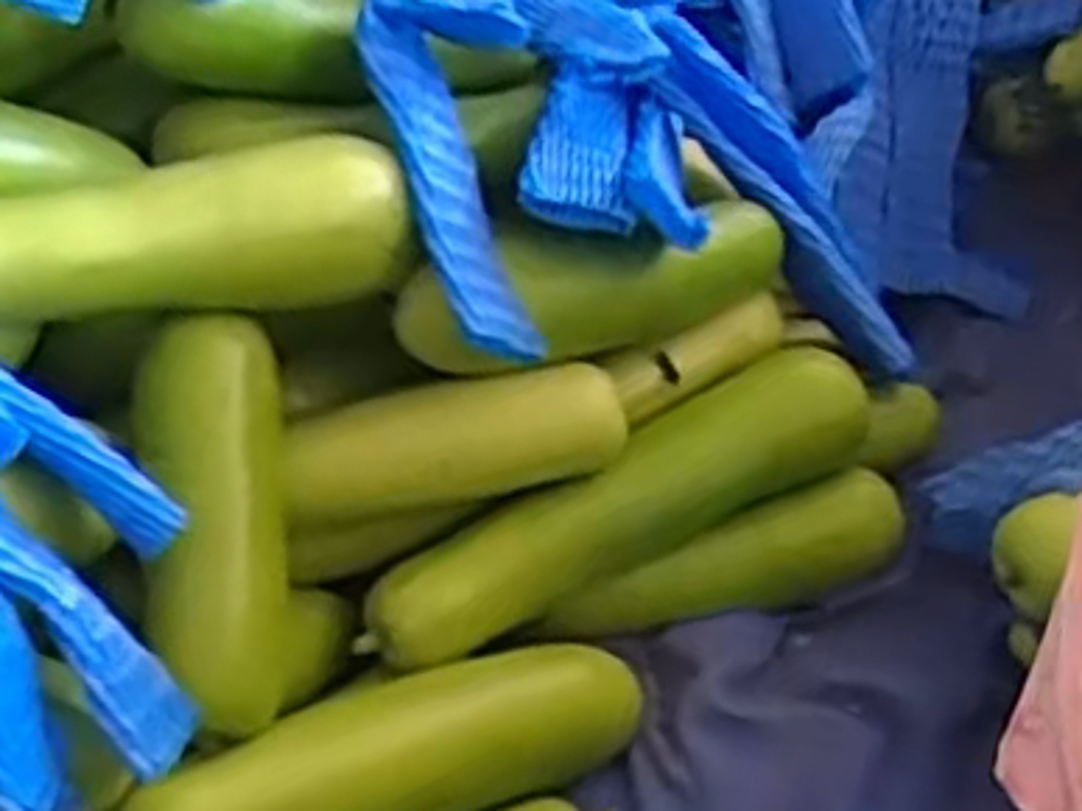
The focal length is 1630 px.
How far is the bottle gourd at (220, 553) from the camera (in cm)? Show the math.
Edge pixels: (199, 316), (230, 737)
Real size ≈ 17.7 cm
Size in the image = sqrt((230 - 199)^2 + (737 - 316)^2) = 422 px
Distance from the camera = focal length * real size / size in the image = 1630 * 17.7 / 422 = 68.4 cm
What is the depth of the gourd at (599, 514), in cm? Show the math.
Edge pixels: (367, 630), (863, 382)
Real size ≈ 28.0 cm
Size in the image = sqrt((863 - 367)^2 + (630 - 382)^2) = 555 px
Distance from the camera = focal length * real size / size in the image = 1630 * 28.0 / 555 = 82.2 cm
